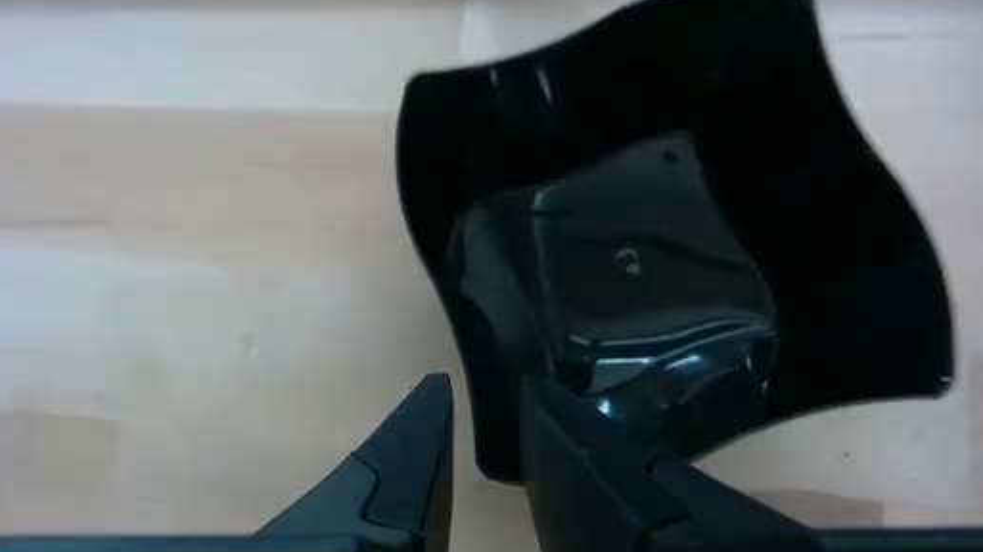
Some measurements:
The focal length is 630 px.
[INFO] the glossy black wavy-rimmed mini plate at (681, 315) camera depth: 0.14 m
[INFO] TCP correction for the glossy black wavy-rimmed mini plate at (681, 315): right: 0.04 m; up: 0.01 m
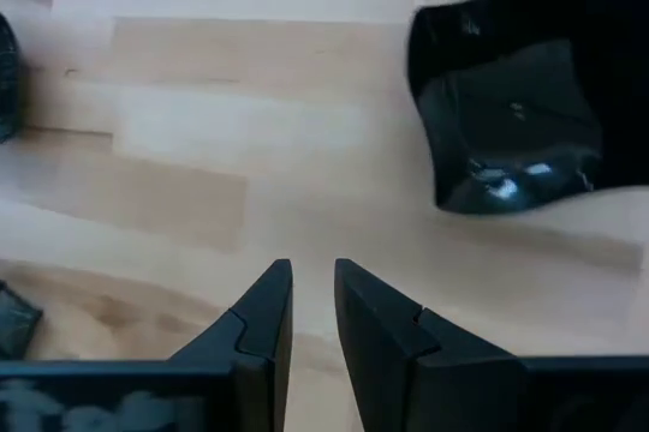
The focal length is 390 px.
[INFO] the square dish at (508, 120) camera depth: 0.16 m
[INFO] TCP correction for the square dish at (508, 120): right: 0.08 m; up: 0.04 m
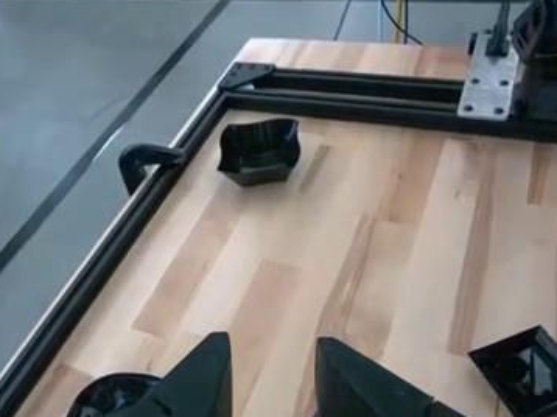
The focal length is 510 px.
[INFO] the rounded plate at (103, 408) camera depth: 0.39 m
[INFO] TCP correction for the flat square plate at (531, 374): right: 0.21 m; down: 0.14 m
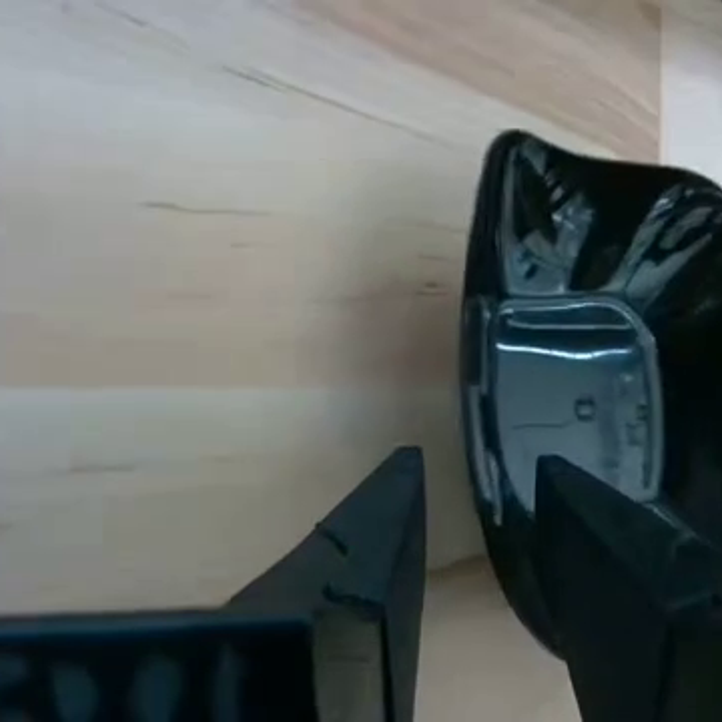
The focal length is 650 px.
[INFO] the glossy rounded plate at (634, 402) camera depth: 0.12 m
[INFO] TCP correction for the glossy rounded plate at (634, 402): right: 0.03 m; up: 0.01 m
